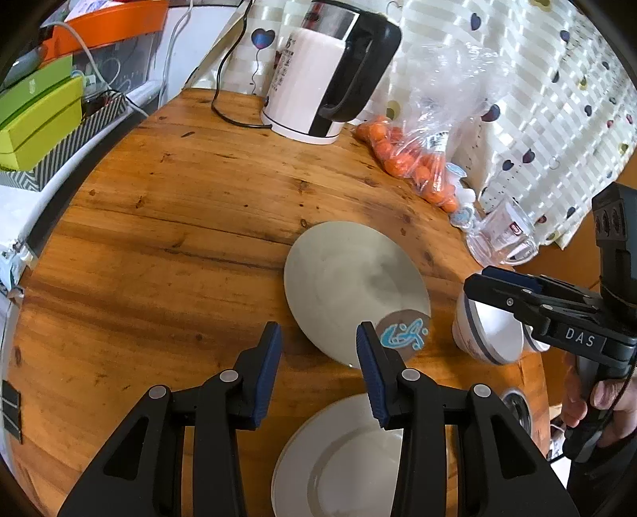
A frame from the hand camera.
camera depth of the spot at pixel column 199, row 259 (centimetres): 18.9
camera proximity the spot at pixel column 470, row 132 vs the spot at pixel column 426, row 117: spot at pixel column 426, row 117
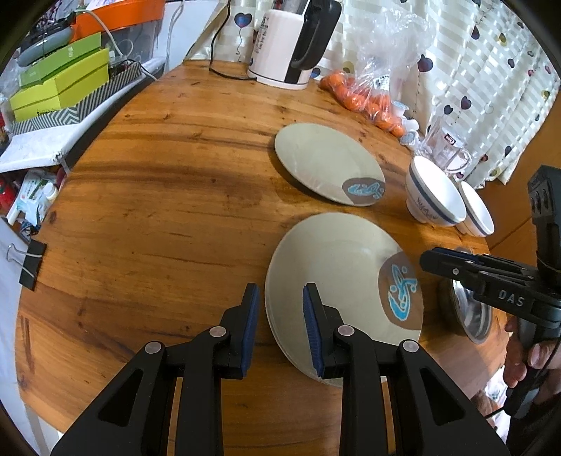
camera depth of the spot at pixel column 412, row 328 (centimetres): 15.2
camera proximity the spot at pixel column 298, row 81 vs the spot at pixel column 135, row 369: spot at pixel column 135, row 369
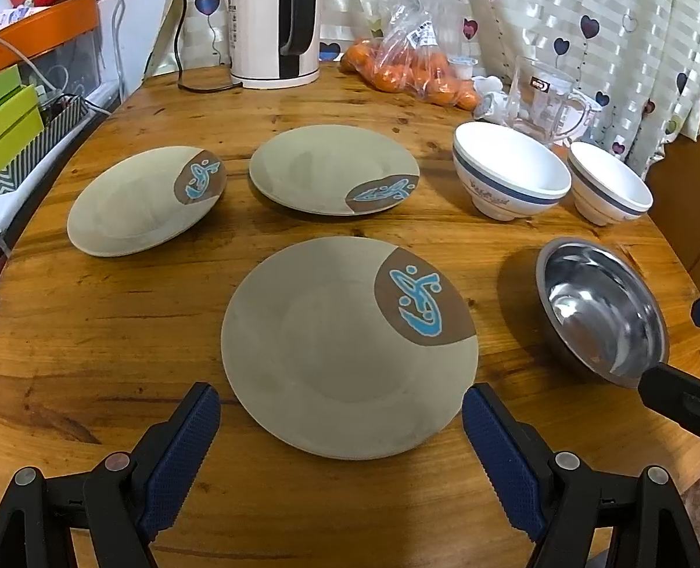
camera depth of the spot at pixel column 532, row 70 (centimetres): 33.4
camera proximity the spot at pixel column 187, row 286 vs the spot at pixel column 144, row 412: spot at pixel column 144, row 412
